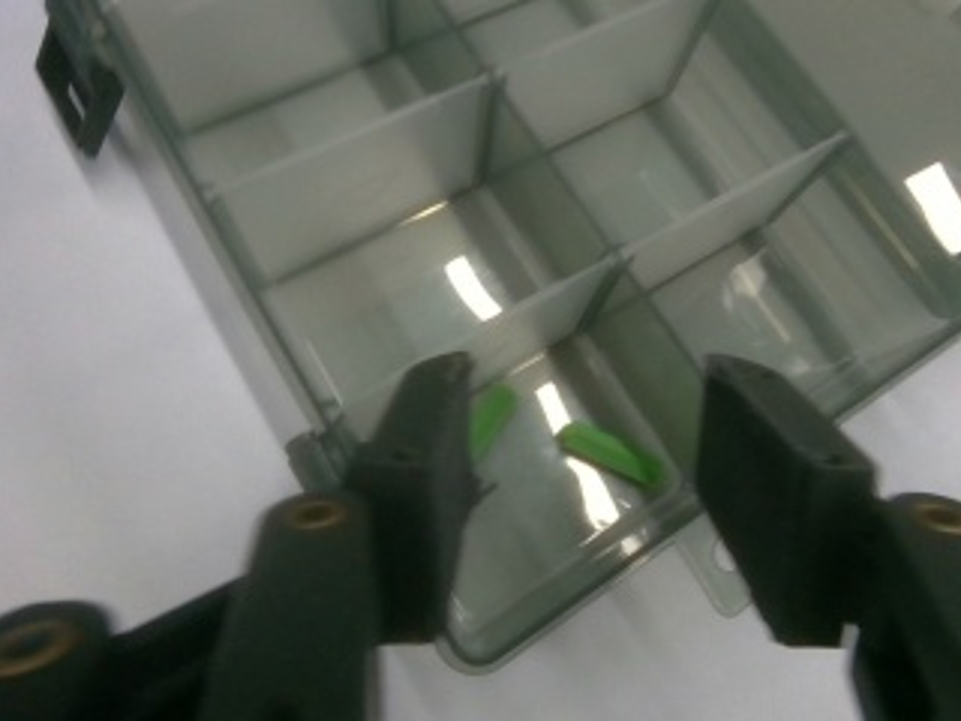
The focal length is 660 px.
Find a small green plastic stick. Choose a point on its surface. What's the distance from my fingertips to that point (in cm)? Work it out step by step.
Where the fingertips would meet: at (578, 398), depth ≈ 11.2 cm
Small green plastic stick: at (587, 443), depth ≈ 15.5 cm
Ahead = object depth − fingertip depth = 15.5 − 11.2 = 4.3 cm
Right of the fingertips ≈ 0.5 cm
Down from the fingertips ≈ 1.3 cm
Distance = √(ahead² + right² + down²) = √(4.3² + 0.5² + 1.3²) = 4.5 cm
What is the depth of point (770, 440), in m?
0.074
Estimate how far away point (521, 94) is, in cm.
14.8
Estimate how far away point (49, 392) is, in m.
0.146
